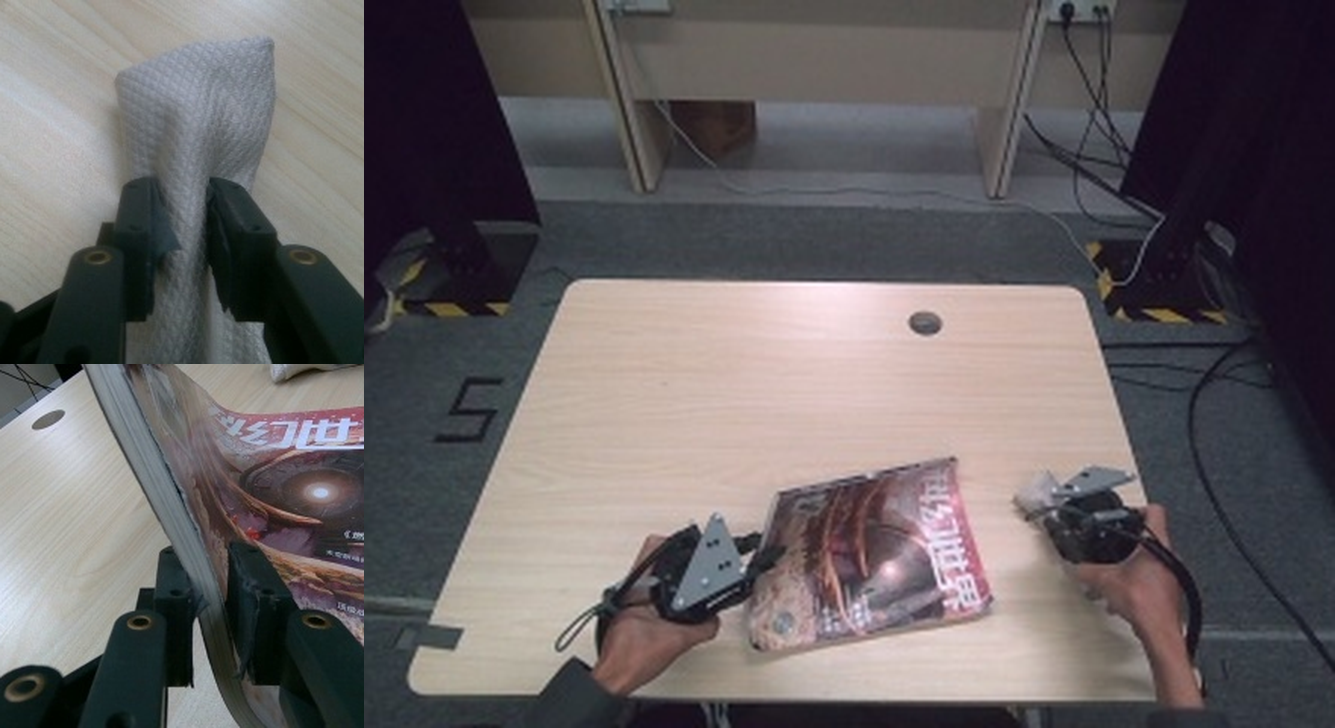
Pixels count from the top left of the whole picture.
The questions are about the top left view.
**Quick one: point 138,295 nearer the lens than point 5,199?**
Yes.

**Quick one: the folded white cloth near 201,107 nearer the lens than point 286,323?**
No.

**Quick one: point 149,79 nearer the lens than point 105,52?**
Yes.

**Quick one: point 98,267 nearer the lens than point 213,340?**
Yes.

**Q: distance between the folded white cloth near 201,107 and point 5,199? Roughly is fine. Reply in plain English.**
My estimate is 72mm.

